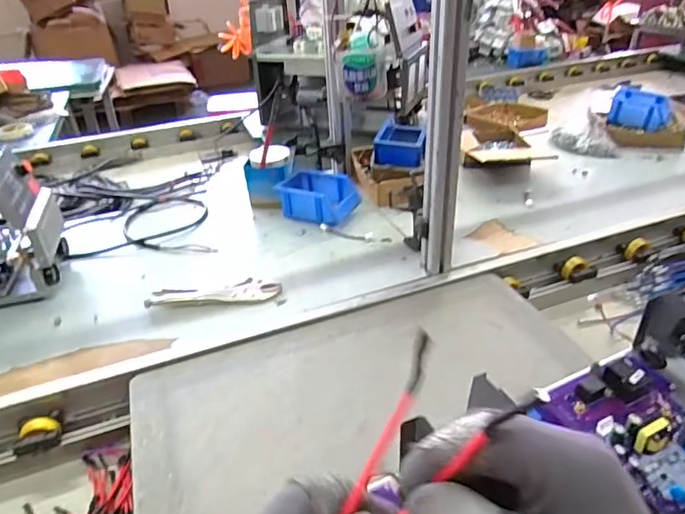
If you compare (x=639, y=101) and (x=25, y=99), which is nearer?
(x=639, y=101)

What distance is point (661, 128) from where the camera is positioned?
4.211 ft

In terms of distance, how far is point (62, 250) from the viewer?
0.920 meters

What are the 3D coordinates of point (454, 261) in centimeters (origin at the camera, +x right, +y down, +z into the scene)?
(19.7, 0.8, 87.7)

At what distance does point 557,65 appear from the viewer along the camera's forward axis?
216.8 centimetres

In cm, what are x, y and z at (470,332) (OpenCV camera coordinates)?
(19.1, 11.3, 74.2)

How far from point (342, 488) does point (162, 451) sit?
1.474 ft

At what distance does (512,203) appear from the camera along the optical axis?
3.467 feet

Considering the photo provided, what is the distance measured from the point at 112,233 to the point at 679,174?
1298 millimetres

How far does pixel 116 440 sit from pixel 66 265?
415mm

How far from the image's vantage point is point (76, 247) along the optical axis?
0.983 meters

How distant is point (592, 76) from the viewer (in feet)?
7.100

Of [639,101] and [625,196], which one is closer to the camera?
[625,196]

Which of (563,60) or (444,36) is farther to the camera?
(563,60)

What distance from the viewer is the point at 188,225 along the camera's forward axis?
106.2cm

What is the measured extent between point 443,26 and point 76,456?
751mm

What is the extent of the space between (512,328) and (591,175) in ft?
2.067

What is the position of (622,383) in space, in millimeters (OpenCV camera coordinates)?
(246, 111, 438)

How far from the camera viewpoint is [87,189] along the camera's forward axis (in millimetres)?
1381

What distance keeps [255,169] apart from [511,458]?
3.068ft

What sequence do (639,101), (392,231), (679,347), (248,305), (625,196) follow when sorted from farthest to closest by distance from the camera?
(639,101), (625,196), (392,231), (248,305), (679,347)

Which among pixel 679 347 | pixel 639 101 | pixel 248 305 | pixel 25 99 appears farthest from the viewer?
pixel 25 99

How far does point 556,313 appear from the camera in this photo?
0.873m
